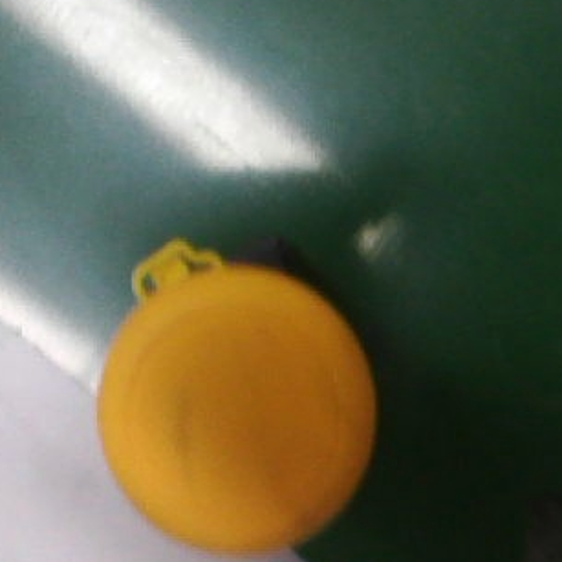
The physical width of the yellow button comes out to 3.6 centimeters.
